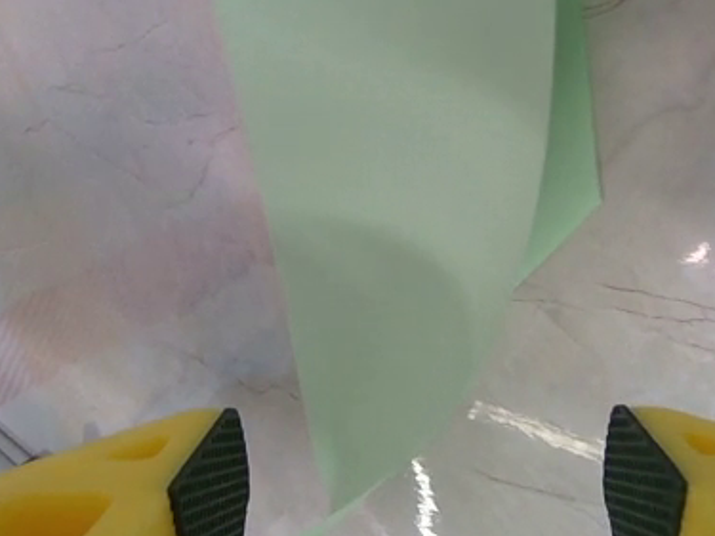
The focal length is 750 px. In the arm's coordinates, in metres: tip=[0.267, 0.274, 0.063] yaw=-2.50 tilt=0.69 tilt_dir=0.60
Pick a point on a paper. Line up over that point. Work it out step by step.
Paper: at (384, 84)
Where the gripper would land: (619, 261)
Error right in the picture ≈ -0.052 m
Error up in the picture ≈ 0.022 m
Picture right, in the arm's axes = (cos(yaw), sin(yaw)) = (cos(-2.50), sin(-2.50)) = (-0.801, -0.598)
Picture up, in the arm's axes = (-sin(yaw), cos(yaw)) = (0.598, -0.801)
Move = error right * picture right + error up * picture up = -0.052 * (-0.801, -0.598) + 0.022 * (0.598, -0.801) = (0.055, 0.013) m
Goal = tip + move = (0.267, 0.274) + (0.055, 0.013) = (0.322, 0.287) m
Distance to move = sqrt(0.055^2 + 0.013^2) = 0.057 m
Already lined up (within 0.02 m)? 0.057 >= 0.02, so no
